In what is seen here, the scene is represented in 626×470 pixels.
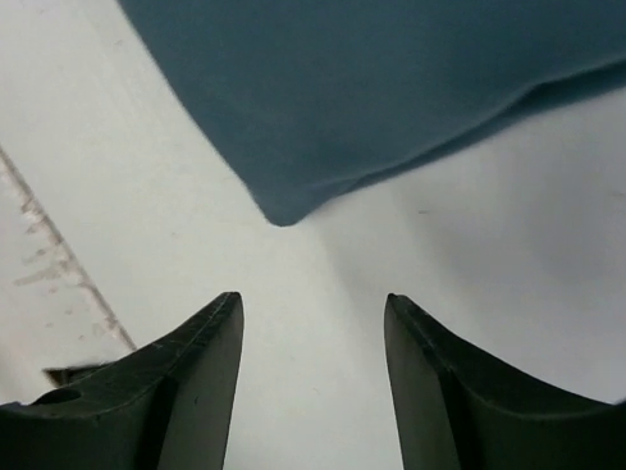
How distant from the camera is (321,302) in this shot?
0.251 m

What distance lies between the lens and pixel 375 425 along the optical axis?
27.9 centimetres

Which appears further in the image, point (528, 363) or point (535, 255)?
point (528, 363)

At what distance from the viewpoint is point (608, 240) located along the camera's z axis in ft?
0.597

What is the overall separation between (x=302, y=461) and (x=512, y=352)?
6.54 inches

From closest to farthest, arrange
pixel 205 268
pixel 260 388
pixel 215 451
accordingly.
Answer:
pixel 215 451 < pixel 205 268 < pixel 260 388

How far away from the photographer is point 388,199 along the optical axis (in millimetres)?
208

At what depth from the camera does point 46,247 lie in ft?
1.036

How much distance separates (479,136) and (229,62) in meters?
0.098

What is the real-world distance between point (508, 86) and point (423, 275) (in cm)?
8.9

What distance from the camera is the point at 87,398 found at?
0.072 meters

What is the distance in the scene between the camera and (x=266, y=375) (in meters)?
0.294

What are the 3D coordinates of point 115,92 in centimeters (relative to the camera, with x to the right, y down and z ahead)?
(-9.3, -6.7, 23.7)

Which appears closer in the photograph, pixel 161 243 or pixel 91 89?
pixel 91 89

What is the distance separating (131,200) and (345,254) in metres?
0.120

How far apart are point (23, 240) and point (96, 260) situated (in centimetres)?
5.9

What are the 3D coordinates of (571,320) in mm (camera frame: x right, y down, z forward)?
(105, 35, 203)

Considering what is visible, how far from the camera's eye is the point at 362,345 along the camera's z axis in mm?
253

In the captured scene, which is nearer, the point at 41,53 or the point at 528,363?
the point at 528,363

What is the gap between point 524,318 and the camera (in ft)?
0.692

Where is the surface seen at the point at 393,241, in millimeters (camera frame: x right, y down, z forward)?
(35, 3, 218)

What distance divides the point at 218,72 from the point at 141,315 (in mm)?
177

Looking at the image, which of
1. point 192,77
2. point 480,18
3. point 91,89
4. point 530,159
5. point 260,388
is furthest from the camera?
point 260,388
